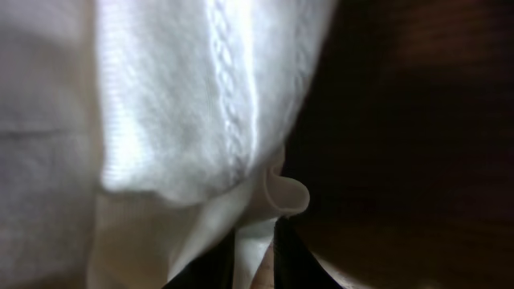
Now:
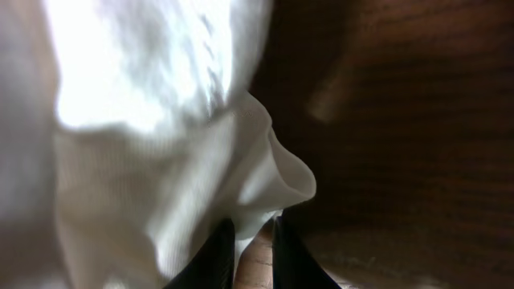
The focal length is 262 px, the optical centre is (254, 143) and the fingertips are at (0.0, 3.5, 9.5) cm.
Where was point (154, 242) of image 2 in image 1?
[170, 265]
